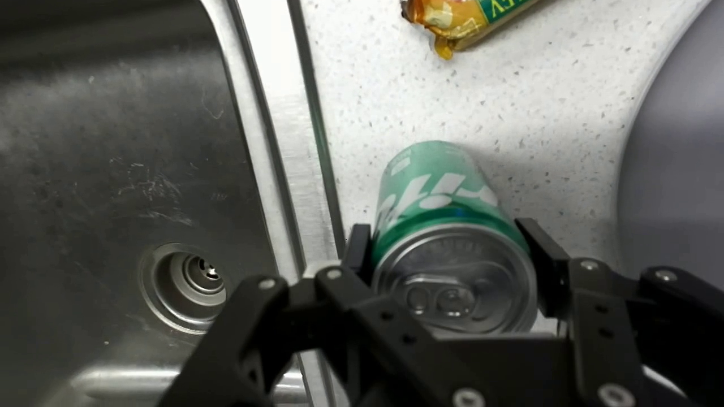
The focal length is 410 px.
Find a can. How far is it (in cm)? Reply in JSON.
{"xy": [451, 258], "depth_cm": 13.3}
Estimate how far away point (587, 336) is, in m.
0.085
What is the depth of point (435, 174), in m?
0.164
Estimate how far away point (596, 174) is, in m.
0.221
